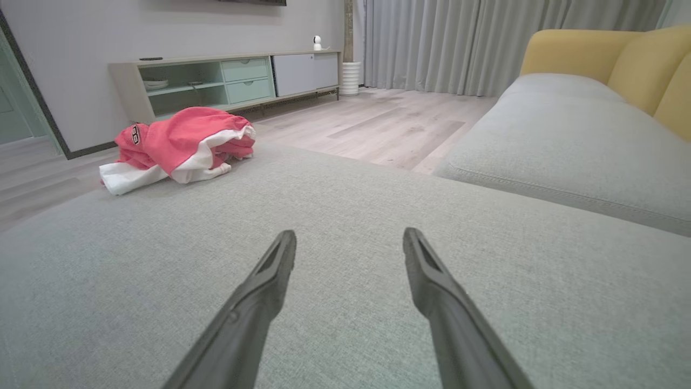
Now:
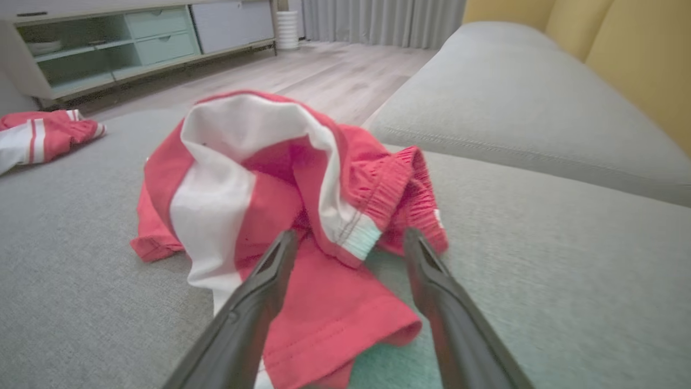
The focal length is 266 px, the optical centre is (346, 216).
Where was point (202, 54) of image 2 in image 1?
[276, 96]
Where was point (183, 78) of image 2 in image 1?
[258, 116]
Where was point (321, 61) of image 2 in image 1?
[379, 106]
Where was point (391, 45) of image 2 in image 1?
[446, 93]
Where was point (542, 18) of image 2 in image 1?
[604, 71]
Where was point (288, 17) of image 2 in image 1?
[352, 67]
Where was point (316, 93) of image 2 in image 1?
[374, 134]
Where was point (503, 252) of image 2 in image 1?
[586, 274]
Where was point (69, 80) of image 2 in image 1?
[169, 112]
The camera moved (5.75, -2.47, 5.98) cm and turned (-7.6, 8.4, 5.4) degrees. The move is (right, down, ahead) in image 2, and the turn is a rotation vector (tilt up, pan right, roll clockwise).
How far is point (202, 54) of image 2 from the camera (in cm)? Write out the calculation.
Match in image 1: (276, 96)
Lens distortion: small
Corrected for the turn = (276, 96) rotated by (7.6, -8.4, -5.4) degrees = (211, 52)
Shift in x = 211 - 202 = 9 px, too small to triangulate
Depth by eye ≈ 199.8 cm
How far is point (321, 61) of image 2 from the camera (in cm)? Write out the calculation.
Match in image 1: (379, 106)
Lens distortion: small
Corrected for the turn = (379, 106) rotated by (7.6, -8.4, -5.4) degrees = (328, 62)
Shift in x = 328 - 321 = 7 px, too small to triangulate
Depth by eye ≈ 251.5 cm
